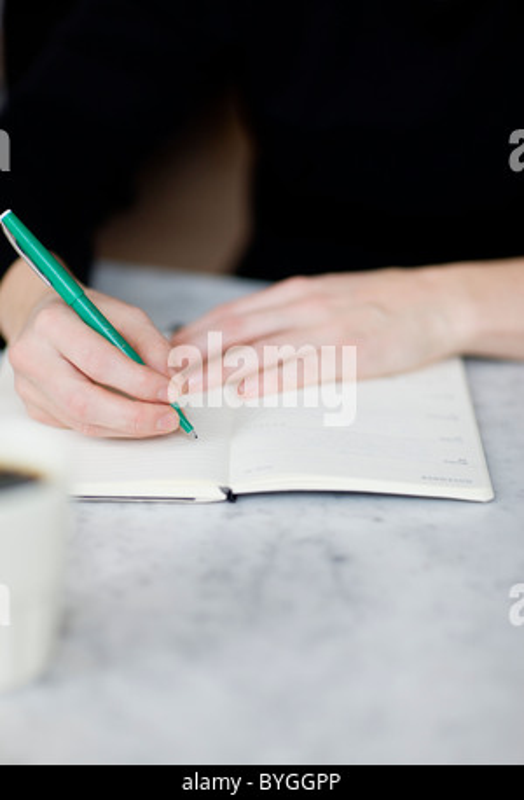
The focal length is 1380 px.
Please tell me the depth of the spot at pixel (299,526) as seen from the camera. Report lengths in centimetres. Approximately 67.1 centimetres.
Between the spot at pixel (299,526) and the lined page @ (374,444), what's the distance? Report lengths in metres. My estimate is 0.074 metres.
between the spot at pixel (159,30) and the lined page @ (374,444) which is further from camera The spot at pixel (159,30), I'd say.
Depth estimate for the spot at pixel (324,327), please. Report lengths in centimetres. The camera is 80.1 centimetres from the spot at pixel (324,327).
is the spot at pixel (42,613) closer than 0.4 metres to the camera No
